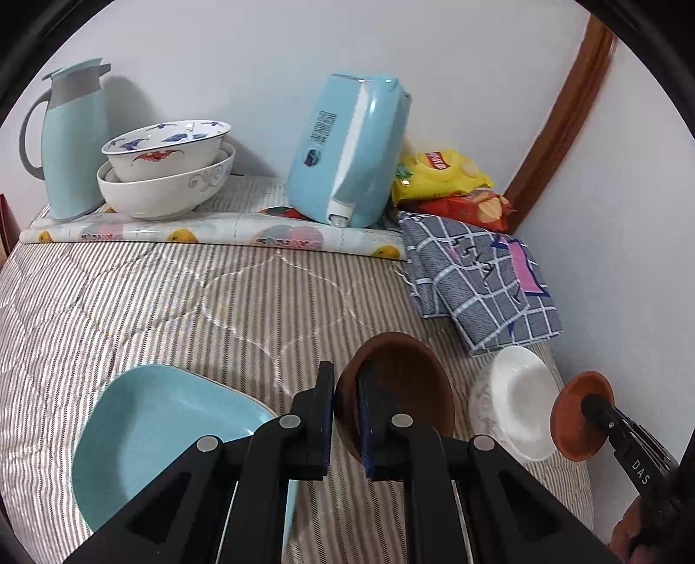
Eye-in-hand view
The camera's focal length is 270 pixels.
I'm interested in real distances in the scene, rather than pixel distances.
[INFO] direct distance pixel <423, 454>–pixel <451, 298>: 23.0 cm.
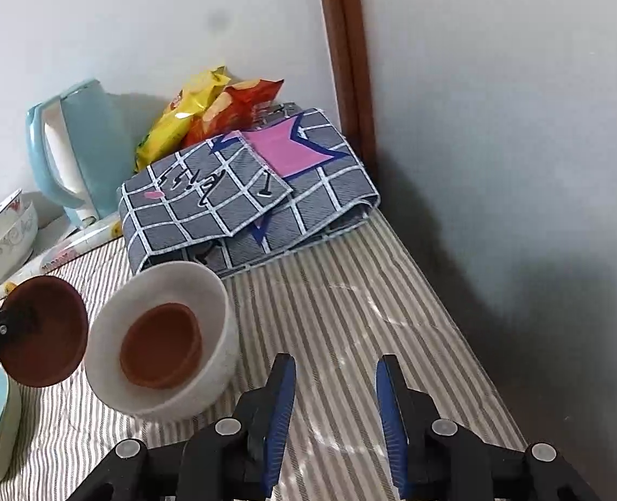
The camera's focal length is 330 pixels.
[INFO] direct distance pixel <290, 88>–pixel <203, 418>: 53.7 cm.
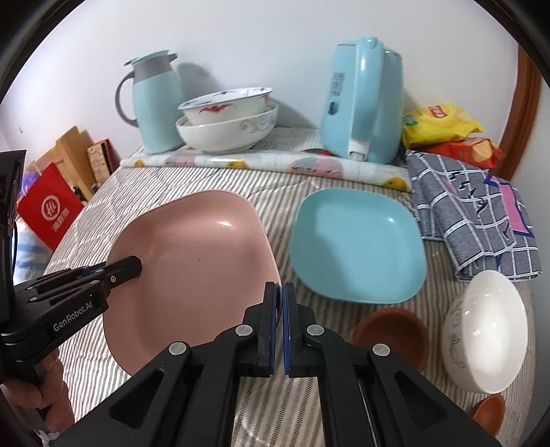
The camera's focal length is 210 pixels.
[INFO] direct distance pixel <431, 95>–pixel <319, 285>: 46.6 cm.
